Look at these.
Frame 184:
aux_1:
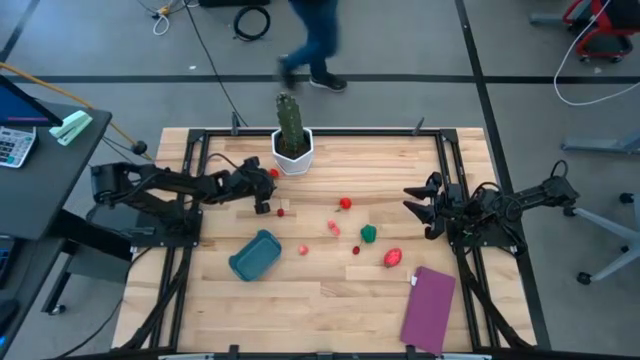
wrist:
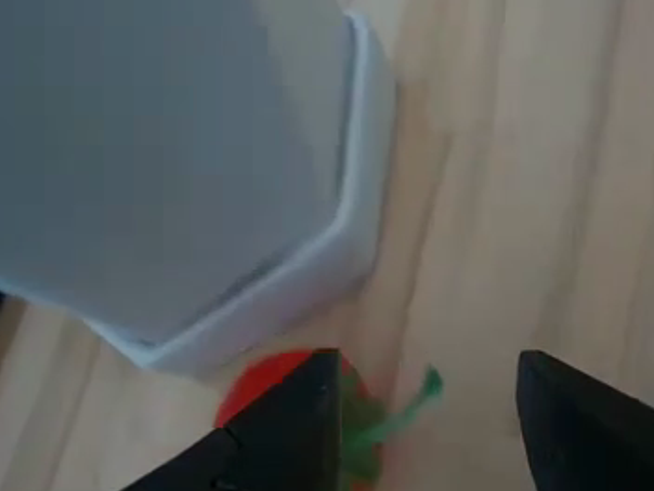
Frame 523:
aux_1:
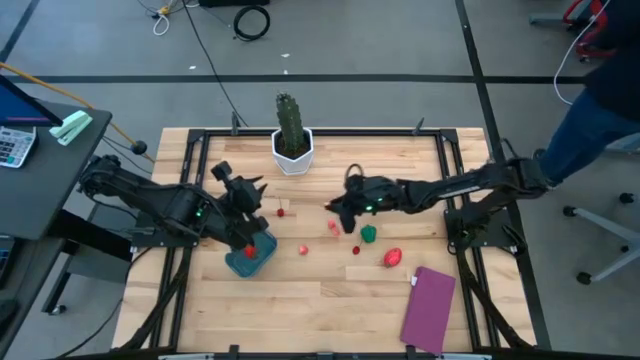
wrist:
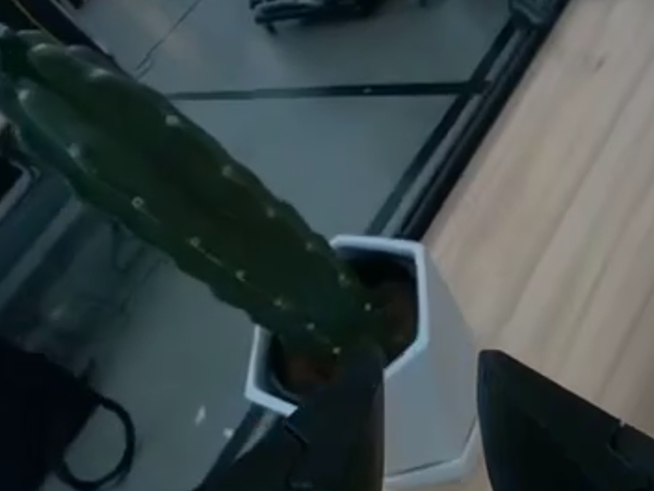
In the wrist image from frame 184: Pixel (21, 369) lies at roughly 0.23 m from the camera.
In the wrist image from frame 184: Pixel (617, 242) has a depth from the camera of 0.14 m.
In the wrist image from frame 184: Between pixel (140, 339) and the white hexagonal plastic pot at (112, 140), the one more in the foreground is the white hexagonal plastic pot at (112, 140).
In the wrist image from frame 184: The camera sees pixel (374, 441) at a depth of 0.15 m.
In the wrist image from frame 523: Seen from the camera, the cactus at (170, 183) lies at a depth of 0.27 m.
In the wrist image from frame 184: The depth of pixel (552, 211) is 0.15 m.
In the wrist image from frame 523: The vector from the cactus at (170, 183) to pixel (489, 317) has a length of 0.30 m.
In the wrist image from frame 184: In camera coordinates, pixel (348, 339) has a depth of 0.16 m.
